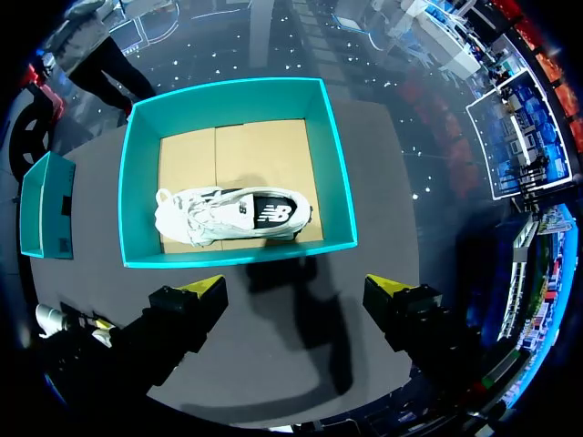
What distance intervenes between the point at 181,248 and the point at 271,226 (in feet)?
0.663

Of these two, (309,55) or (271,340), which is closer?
(271,340)

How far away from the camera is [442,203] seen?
0.557m

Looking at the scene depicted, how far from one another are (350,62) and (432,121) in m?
0.408

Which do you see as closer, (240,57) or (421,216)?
(240,57)

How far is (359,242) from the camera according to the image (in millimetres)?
421

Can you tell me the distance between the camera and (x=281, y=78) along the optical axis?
0.937ft

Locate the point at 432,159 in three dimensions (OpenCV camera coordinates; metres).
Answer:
(0.497, -0.182, 0.560)

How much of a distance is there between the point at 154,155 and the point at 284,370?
0.588m

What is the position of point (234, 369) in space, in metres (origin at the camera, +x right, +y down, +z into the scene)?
(-0.146, 0.381, 0.327)

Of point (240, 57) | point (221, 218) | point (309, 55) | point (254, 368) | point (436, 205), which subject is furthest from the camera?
point (436, 205)

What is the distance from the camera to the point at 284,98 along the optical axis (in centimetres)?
34.3

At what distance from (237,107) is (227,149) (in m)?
0.095

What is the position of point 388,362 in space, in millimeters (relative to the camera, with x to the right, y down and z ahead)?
(277, 457, 390)

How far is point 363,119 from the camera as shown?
475 millimetres

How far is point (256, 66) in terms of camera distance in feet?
1.452

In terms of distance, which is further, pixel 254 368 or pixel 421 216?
pixel 421 216

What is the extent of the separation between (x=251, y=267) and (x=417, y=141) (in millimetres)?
651

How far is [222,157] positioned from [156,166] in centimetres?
16.3

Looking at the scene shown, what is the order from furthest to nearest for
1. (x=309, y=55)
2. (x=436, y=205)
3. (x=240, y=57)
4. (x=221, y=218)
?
(x=436, y=205) → (x=309, y=55) → (x=240, y=57) → (x=221, y=218)

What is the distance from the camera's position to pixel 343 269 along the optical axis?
40.5 cm

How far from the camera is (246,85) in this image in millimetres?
284

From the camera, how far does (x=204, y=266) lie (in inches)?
9.06
